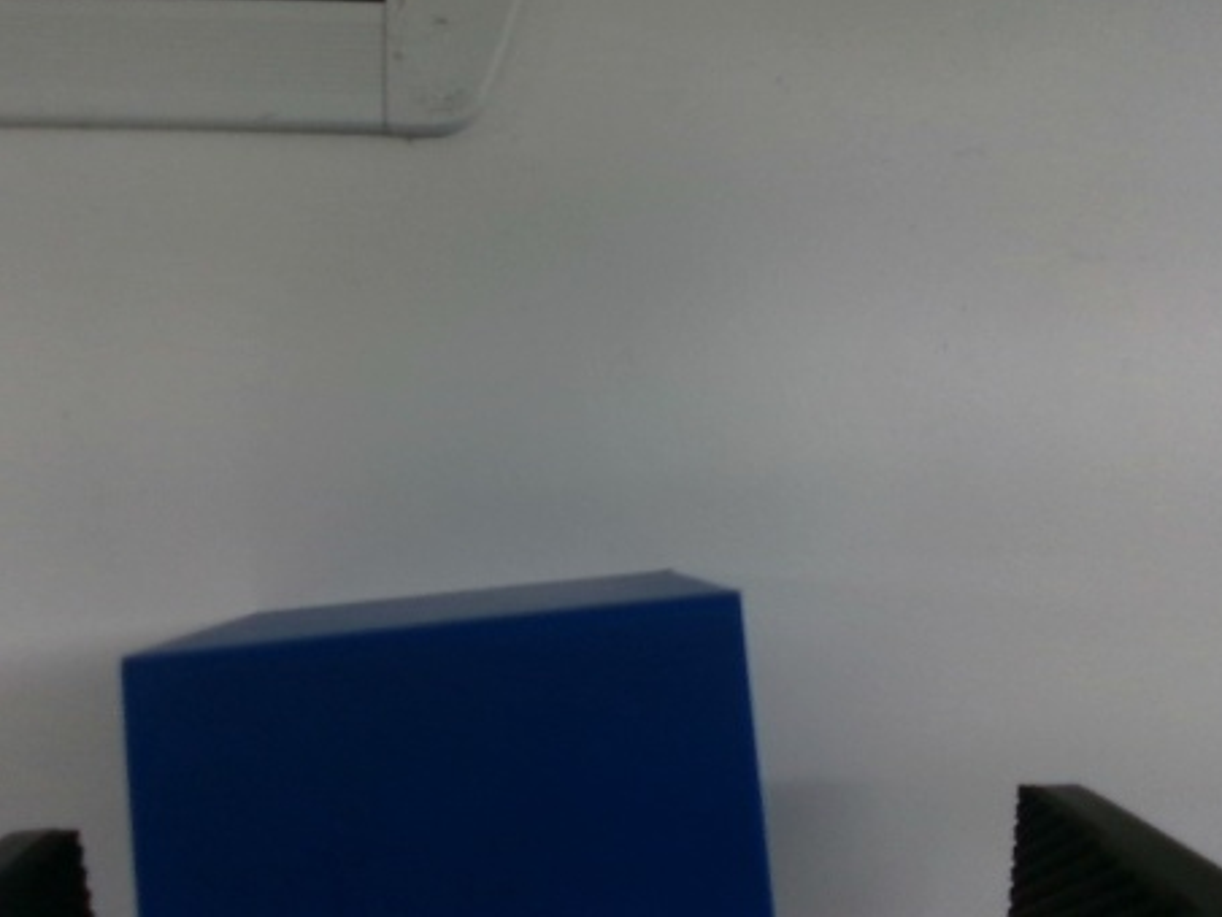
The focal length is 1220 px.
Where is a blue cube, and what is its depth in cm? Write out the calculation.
Pixel: (447, 750)
Edges: (125, 745), (755, 745)
Apparent size = 755 - 125 = 630 px
Real size ≈ 5.9 cm
Depth = focal length * real size / apparent size = 1220 * 5.9 / 630 = 11.4 cm
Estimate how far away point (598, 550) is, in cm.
15.0
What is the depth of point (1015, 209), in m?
0.149
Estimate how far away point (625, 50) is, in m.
0.149
